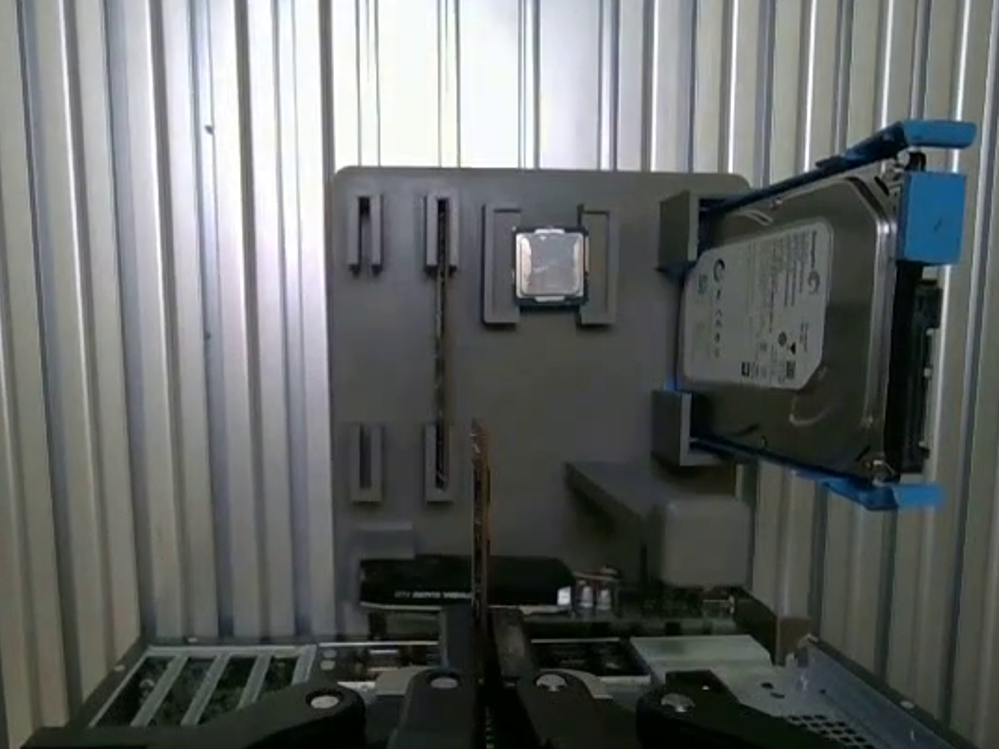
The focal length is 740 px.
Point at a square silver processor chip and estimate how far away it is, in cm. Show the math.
Location: (548, 254)
Edge pixels: (550, 228), (550, 304)
Apparent span = 304 - 228 = 76 px
Physical span: about 3.5 cm
Depth = focal length * physical span / apparent span = 740 * 3.5 / 76 = 34.1 cm
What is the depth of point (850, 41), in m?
0.360
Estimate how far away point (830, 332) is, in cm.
24.5
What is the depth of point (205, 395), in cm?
36.3
